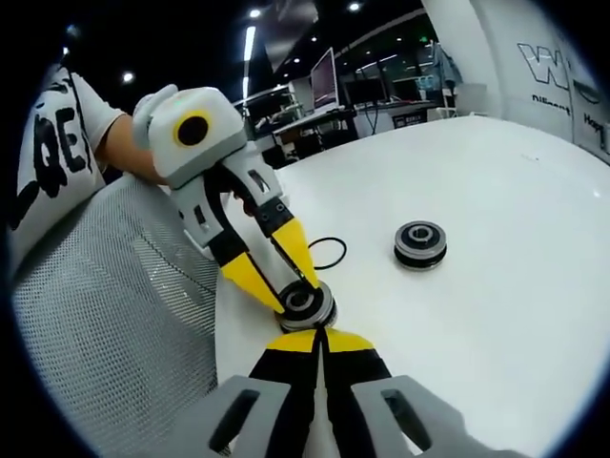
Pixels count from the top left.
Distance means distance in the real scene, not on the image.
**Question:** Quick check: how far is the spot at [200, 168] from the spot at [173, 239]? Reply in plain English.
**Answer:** Going straight from the spot at [200, 168] to the spot at [173, 239] covers 139 millimeters.

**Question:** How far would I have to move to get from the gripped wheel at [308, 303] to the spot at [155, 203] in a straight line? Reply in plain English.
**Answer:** The direct distance between the gripped wheel at [308, 303] and the spot at [155, 203] works out to 254 millimeters.

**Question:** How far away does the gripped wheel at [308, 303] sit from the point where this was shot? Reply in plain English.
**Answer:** The camera sees the gripped wheel at [308, 303] at a depth of 122 millimeters.

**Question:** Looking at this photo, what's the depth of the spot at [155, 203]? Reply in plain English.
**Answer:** In camera coordinates, the spot at [155, 203] has a depth of 217 millimeters.

